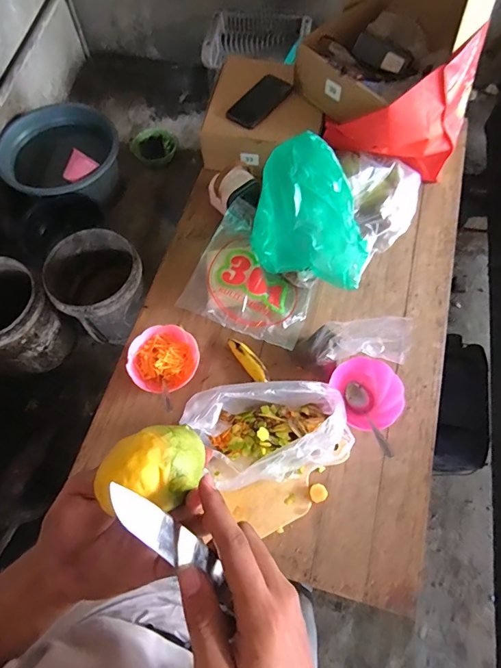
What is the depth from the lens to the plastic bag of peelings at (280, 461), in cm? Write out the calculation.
Edge pixels: (180, 423), (339, 393)
Actual size across the line of sight ≈ 26.2 cm
Apparent size = √((339 − 180)² + (423 − 393)²) = 162 px
Focal length ≈ 400 px
Distance = focal length × actual size ÷ apparent size = 400 × 26.2 ÷ 162 = 64.7 cm
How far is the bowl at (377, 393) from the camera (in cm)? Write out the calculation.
Edge pixels: (328, 384), (403, 384)
Actual size across the line of sight ≈ 13.5 cm
Apparent size = 403 − 328 = 75 px
Distance = focal length × actual size ÷ apparent size = 400 × 13.5 ÷ 75 = 72.0 cm
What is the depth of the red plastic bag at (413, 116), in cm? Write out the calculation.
Edge pixels: (323, 135), (486, 33)
Actual size across the line of sight ≈ 39.5 cm
Apparent size = √((486 − 323)² + (135 − 33)²) = 192 px
Distance = focal length × actual size ÷ apparent size = 400 × 39.5 ÷ 192 = 82.3 cm
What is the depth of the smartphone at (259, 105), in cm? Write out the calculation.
Edge pixels: (236, 124), (283, 80)
Actual size across the line of sight ≈ 14.6 cm
Apparent size = √((283 − 236)² + (124 − 80)²) = 64 px
Distance = focal length × actual size ÷ apparent size = 400 × 14.6 ÷ 64 = 91.2 cm
